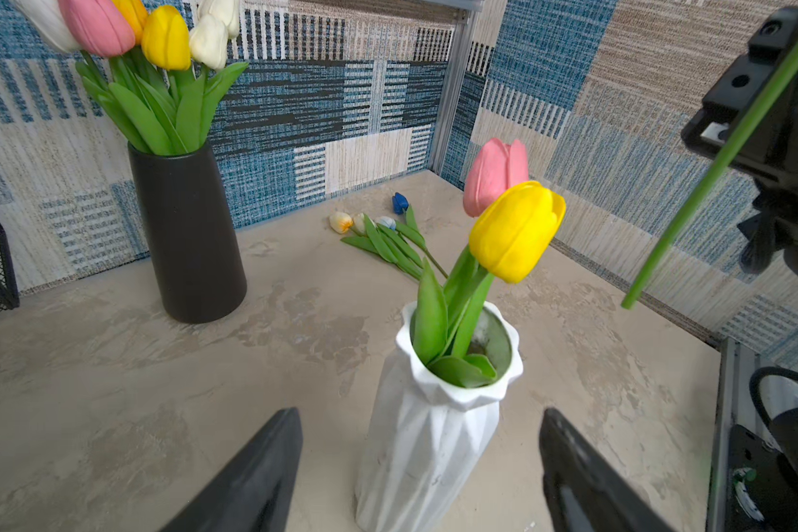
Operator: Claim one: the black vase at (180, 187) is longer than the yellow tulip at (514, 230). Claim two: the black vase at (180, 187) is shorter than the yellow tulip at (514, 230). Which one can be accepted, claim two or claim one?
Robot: claim one
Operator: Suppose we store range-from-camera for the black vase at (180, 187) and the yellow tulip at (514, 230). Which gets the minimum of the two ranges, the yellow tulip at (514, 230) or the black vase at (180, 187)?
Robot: the yellow tulip
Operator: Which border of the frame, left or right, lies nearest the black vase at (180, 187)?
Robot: left
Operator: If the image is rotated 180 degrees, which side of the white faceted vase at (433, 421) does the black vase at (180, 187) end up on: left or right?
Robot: right
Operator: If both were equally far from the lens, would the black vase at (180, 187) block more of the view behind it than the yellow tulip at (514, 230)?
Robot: yes
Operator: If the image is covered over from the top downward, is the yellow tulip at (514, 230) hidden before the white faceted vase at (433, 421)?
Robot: yes
